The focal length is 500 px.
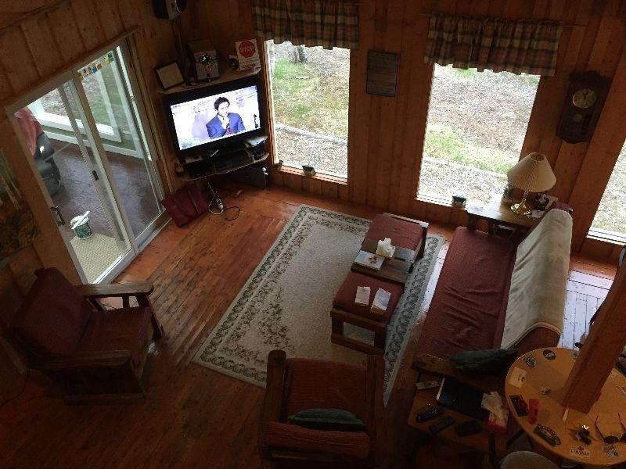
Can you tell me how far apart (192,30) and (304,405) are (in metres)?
3.97

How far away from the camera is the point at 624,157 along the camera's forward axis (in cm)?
438

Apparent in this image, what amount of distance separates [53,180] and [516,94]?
434 centimetres

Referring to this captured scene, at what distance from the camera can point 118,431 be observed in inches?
143

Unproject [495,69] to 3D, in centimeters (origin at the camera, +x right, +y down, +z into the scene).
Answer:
(153, -138, 419)

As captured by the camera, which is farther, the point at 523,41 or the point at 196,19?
the point at 196,19

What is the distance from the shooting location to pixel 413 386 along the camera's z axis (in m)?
3.89

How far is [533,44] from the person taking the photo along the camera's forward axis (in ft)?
13.0

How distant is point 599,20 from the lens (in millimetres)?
3799

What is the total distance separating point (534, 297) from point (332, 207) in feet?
9.12

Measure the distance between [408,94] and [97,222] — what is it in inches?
131

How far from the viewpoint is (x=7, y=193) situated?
3.50m

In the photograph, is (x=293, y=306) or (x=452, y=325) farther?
(x=293, y=306)

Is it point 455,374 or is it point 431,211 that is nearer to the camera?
point 455,374

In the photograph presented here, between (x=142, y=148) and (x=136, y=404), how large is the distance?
2.56 m

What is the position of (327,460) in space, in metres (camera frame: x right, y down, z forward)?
(0.08, 1.23, 2.71)

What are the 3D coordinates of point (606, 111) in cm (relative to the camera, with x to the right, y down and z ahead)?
(242, -102, 414)

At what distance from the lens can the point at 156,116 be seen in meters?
5.03

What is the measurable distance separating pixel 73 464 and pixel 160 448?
59 centimetres

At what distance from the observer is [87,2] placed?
392cm

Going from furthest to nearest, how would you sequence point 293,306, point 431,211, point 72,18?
point 431,211 → point 293,306 → point 72,18

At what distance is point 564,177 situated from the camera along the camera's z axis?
4.63m

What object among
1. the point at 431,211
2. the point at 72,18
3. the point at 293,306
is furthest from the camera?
the point at 431,211
